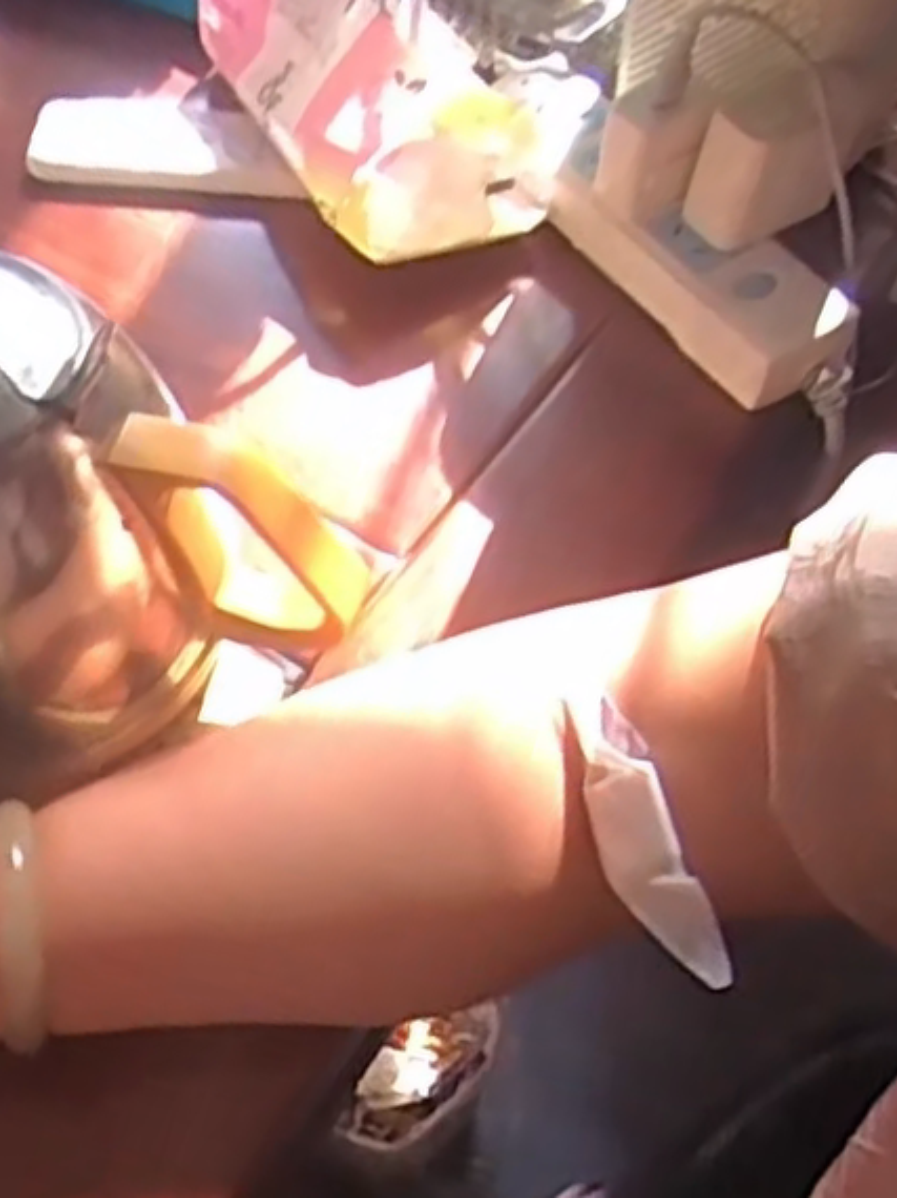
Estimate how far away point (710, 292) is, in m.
0.54
